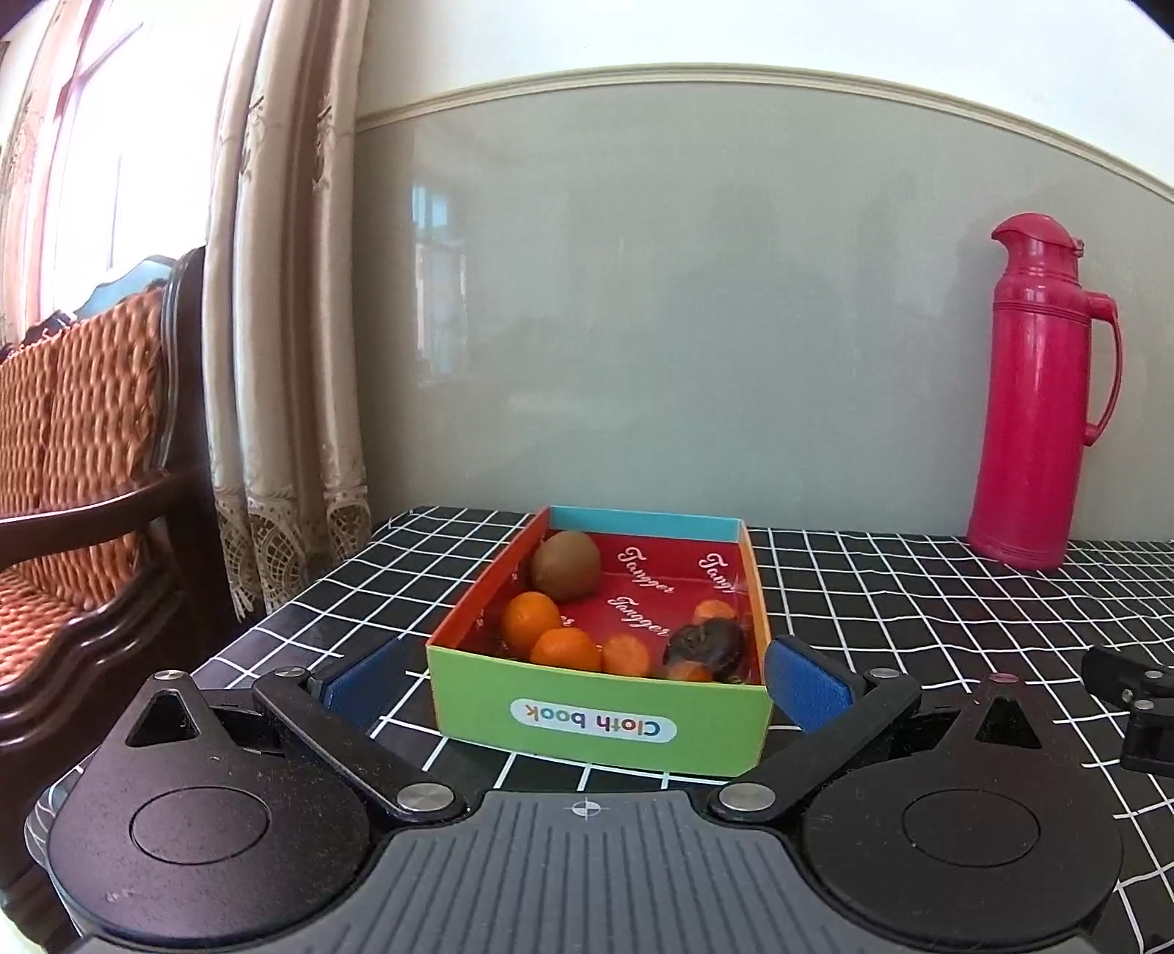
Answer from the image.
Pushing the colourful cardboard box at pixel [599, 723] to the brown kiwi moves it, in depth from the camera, farther
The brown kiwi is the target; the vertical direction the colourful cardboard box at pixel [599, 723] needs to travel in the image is up.
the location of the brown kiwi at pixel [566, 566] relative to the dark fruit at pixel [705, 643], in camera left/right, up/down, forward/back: 0.086 metres left, 0.036 metres up and 0.099 metres forward
